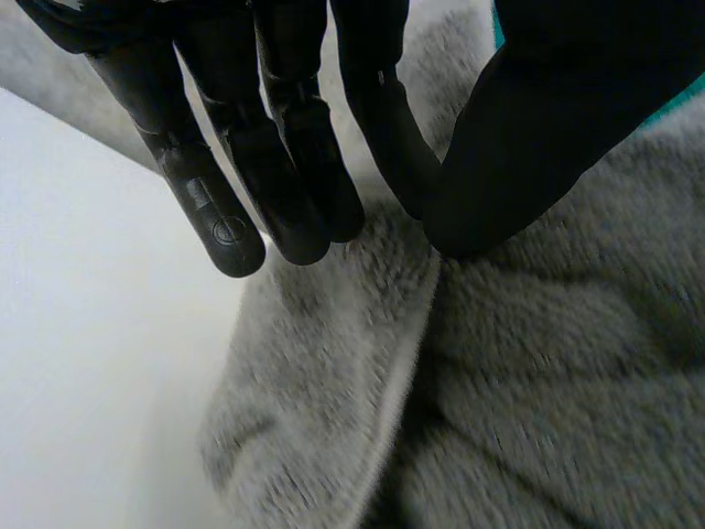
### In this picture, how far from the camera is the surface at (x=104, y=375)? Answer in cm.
36 centimetres

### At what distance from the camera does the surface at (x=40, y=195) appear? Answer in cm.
38 centimetres

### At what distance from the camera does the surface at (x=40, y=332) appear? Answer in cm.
35 centimetres

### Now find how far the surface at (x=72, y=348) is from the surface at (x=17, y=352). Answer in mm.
36 millimetres

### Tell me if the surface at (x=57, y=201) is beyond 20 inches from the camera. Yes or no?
No

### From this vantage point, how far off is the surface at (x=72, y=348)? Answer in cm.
35 centimetres

